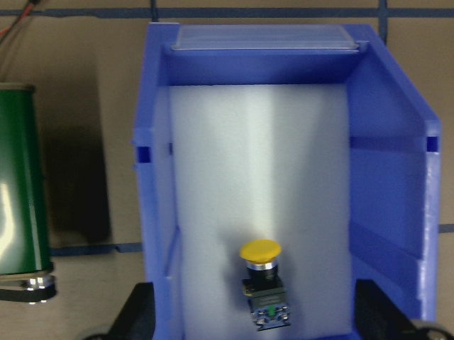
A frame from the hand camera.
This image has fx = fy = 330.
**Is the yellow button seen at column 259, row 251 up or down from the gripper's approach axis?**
Down.

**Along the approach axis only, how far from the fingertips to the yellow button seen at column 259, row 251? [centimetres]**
Approx. 14.2 centimetres.

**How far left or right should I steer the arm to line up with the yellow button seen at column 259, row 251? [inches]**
Right 0.6 inches.

